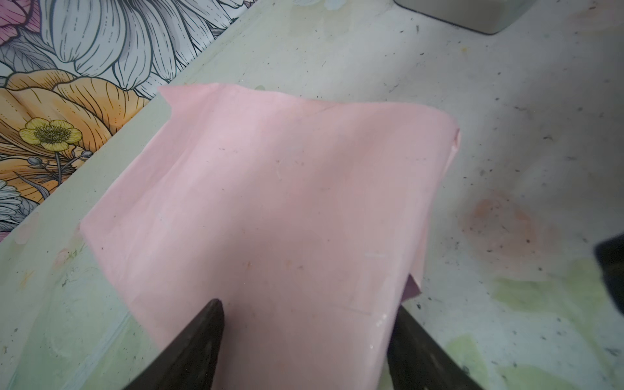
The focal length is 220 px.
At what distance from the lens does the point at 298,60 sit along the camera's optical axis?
0.262 meters

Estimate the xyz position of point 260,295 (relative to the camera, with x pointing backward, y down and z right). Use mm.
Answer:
(-92, 42, -18)

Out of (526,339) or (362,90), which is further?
(362,90)

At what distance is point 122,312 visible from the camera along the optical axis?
0.718 ft

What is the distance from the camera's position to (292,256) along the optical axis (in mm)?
93

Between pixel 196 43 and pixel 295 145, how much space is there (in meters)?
0.382

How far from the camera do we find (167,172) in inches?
5.59

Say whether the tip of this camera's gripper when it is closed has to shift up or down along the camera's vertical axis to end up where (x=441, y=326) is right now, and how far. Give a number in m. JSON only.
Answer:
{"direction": "down", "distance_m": 0.025}

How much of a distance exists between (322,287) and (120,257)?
12.3cm

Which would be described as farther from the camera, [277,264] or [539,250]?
[539,250]

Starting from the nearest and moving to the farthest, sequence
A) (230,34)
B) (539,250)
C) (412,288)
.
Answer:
(412,288) < (539,250) < (230,34)

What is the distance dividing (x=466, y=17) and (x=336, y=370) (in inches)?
10.25

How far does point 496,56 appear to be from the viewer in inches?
6.94

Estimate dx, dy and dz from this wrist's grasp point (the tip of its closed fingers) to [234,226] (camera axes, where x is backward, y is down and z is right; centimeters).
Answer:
(-1.6, -3.3, -3.4)

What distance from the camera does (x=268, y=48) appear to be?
293 millimetres

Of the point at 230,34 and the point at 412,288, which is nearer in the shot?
the point at 412,288

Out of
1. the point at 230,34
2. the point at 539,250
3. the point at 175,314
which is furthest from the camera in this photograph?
the point at 230,34

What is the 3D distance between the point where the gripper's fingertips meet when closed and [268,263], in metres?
0.025

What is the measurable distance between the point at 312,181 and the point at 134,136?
0.355 metres

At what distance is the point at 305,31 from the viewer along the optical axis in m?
0.277

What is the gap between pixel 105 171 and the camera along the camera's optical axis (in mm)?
328

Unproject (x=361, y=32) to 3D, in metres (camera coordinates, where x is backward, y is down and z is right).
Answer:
(-0.240, -0.159, 0.063)

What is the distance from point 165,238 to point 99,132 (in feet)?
1.311

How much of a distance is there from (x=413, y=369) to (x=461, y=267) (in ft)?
0.292

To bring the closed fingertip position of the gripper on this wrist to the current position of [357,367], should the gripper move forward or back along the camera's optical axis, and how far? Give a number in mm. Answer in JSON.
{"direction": "back", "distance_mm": 25}

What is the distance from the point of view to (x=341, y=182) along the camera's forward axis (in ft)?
0.318

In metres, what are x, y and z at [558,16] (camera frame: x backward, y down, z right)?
(-0.170, -0.124, 0.198)
